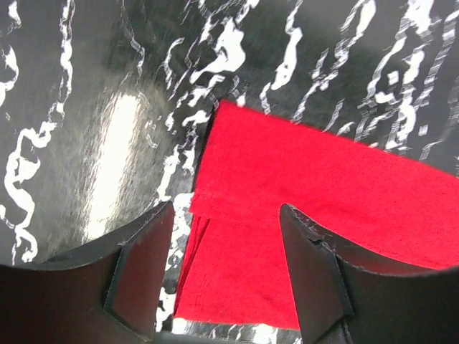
What is the Euclidean distance from the gripper fingertips to the red cloth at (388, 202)? Use a full sentence. The gap between the jaw tips and the red cloth is about 9.0 inches.
